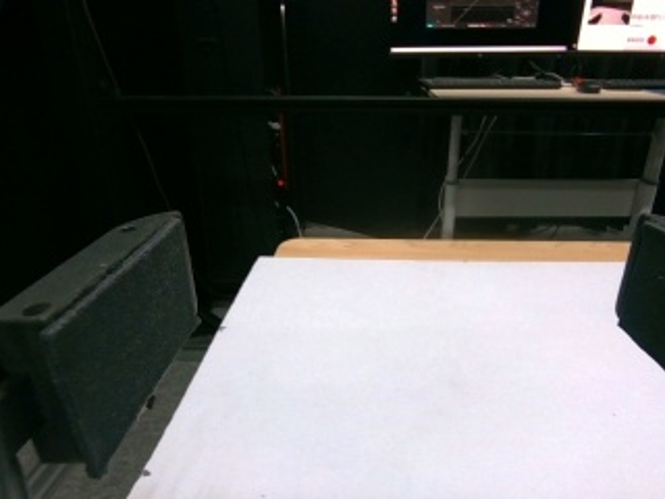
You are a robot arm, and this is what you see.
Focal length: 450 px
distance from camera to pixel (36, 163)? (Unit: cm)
101.7 centimeters.
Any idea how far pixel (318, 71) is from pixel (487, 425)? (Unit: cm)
182.3 centimeters.
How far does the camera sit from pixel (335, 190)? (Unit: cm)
206.9 centimeters.
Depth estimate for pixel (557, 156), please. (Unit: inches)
78.1 inches.
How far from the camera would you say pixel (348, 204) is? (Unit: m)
2.083 meters.
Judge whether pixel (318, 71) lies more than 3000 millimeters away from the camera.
No.
